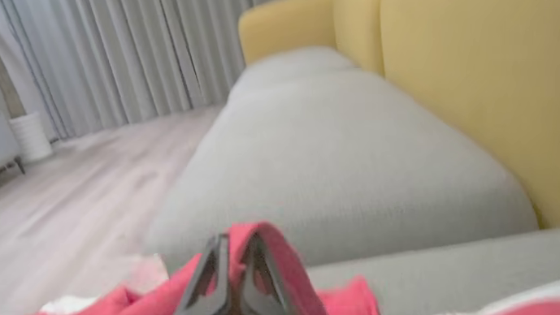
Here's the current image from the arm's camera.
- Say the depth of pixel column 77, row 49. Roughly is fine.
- 354 centimeters
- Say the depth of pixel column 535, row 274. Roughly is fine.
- 32 centimeters
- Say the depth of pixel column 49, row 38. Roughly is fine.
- 351 centimeters
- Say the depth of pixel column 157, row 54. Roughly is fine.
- 357 centimeters
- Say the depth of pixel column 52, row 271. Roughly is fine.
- 125 centimeters
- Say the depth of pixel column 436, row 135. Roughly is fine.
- 70 centimeters
